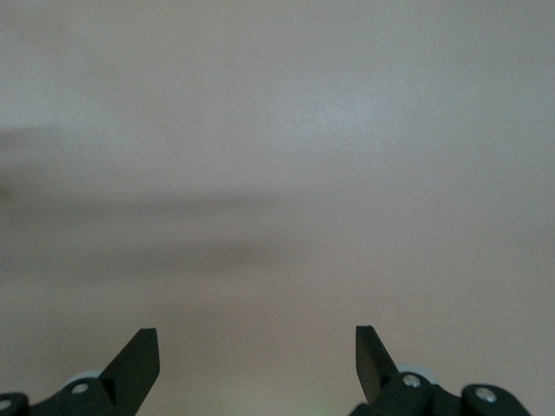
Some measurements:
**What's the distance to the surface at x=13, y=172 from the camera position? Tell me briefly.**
Roughly 0.599 metres.

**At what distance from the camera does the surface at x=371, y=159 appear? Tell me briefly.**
0.587 metres.

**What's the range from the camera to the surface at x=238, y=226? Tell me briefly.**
About 0.614 metres.

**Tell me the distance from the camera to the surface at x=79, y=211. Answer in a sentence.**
It's roughly 0.612 metres from the lens.

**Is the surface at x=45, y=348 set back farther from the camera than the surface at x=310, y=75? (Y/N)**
Y

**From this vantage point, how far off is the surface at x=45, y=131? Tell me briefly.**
Around 0.584 metres.

